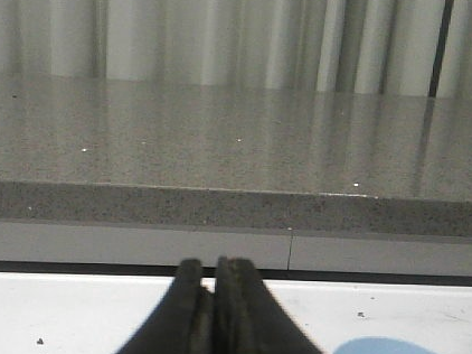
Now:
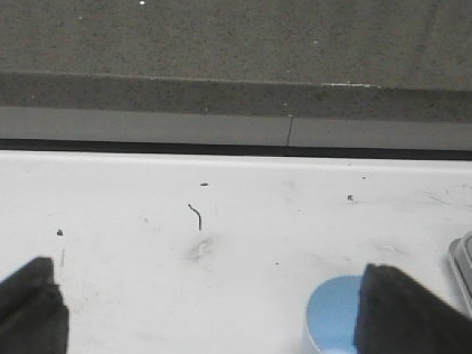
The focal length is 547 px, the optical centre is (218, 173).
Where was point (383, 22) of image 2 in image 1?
[370, 159]
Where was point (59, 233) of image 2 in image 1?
[40, 342]
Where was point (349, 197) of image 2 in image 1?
[360, 314]
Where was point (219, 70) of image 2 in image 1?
[218, 183]
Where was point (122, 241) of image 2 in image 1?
[110, 349]
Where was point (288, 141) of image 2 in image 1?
[288, 264]
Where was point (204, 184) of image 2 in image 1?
hidden
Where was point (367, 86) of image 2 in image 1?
[364, 197]
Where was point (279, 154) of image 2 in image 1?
[280, 277]
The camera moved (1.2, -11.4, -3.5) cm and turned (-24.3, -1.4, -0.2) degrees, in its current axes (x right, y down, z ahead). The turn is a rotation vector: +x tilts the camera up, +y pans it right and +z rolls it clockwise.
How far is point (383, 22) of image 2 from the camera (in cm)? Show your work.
In image 1: (370, 159)
Lens distortion: small
Without the rotation = (370, 159) rotated by (24.3, 1.4, 0.2) degrees = (403, -92)
Parallax in y = -92 − 22 = -114 px
Pixels from centre = -92 − 173 = -265 px
Depth = (focal length × move down − pixels from centre × move ahead) / parallax = (547 × (-11.4) − (-265) × (-3.5)) / (-114) = (-6235.8 − 927.5) / (-114) = -7163.3 / (-114) = 62.8 cm
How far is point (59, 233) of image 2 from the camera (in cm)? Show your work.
In image 1: (40, 342)
Lens distortion: small
Without the rotation = (40, 342) rotated by (24.3, 1.4, 0.2) degrees = (61, 104)
Parallax in y = 104 − 233 = -129 px
Pixels from centre = 104 − 173 = -69 px
Depth = (focal length × move down − pixels from centre × move ahead) / parallax = (547 × (-11.4) − (-69) × (-3.5)) / (-129) = (-6235.8 − 241.5) / (-129) = -6477.3 / (-129) = 50.2 cm
